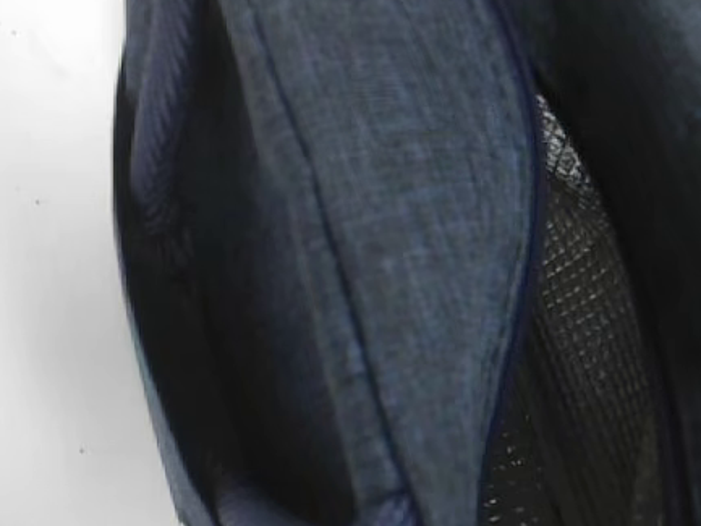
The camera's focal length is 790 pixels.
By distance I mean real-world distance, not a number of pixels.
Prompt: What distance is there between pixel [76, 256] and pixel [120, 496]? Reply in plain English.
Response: Somewhere around 8.9 centimetres.

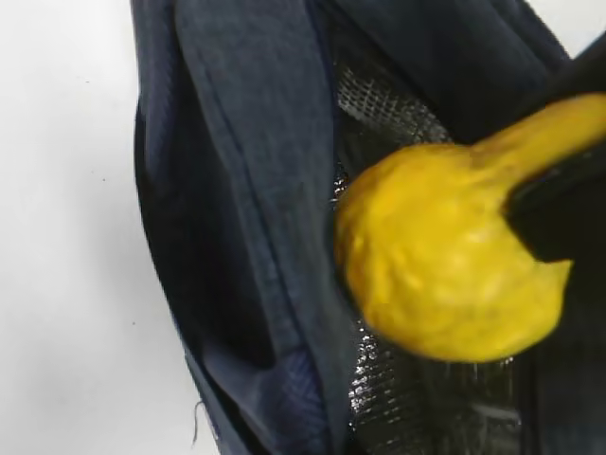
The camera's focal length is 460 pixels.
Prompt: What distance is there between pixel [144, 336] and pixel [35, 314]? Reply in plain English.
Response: Somewhere around 6.2 centimetres.

